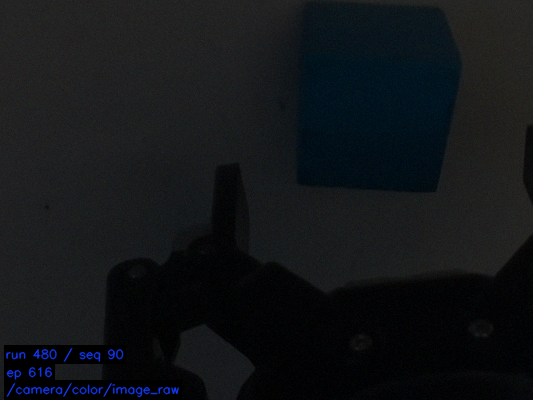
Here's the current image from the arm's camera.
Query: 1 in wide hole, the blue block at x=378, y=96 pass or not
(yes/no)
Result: no
